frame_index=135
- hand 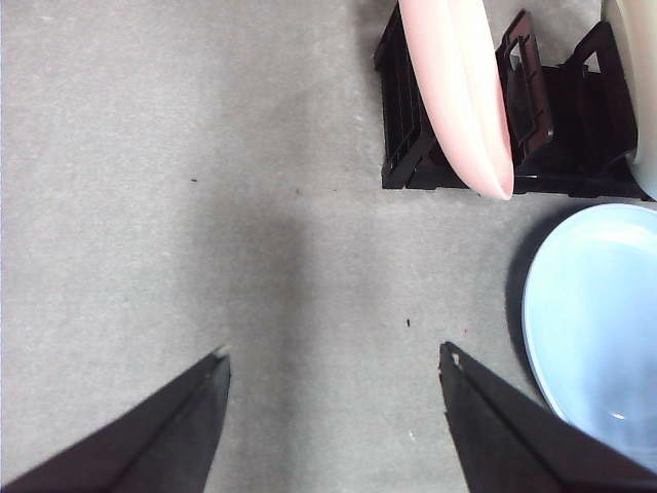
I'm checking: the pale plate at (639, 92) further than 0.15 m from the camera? Yes
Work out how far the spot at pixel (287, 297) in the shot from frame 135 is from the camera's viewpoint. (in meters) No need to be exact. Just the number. 0.32
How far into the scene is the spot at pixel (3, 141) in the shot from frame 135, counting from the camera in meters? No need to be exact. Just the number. 0.31
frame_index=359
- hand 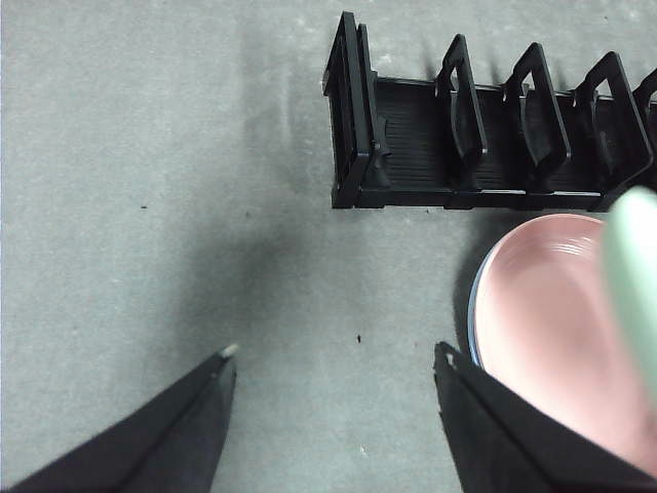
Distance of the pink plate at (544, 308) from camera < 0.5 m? Yes
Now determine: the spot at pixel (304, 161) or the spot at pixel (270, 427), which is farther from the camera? spot at pixel (304, 161)
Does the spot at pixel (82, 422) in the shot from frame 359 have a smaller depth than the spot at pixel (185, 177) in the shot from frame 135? Yes
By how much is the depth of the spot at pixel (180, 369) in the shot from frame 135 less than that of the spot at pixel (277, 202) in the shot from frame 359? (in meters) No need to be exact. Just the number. 0.07
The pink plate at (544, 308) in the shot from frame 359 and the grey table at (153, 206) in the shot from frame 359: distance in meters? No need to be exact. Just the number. 0.31
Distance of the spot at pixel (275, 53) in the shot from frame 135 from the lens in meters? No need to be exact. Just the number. 0.37
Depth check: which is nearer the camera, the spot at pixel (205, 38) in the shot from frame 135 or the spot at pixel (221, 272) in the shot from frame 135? spot at pixel (221, 272) in the shot from frame 135
